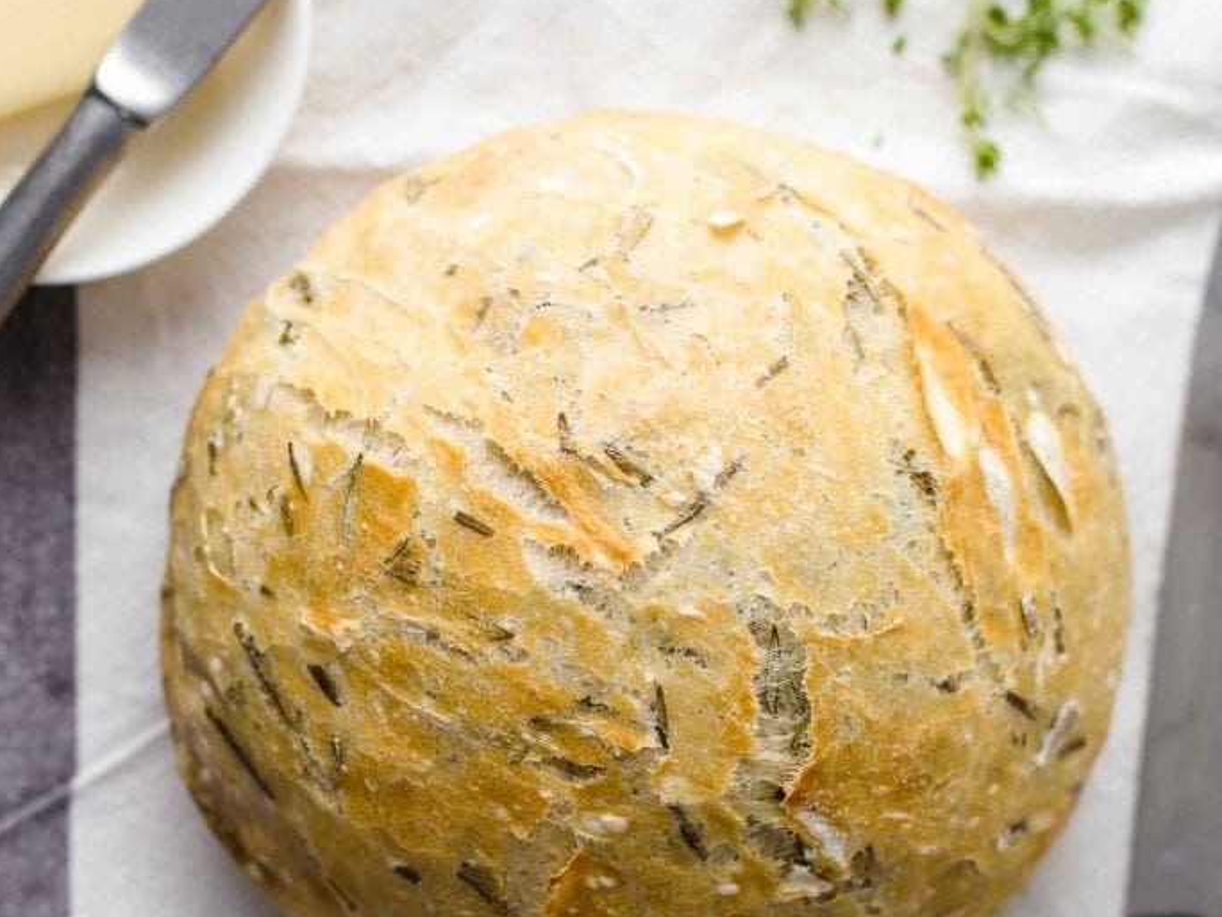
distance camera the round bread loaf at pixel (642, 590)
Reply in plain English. Somewhere near 558 mm.
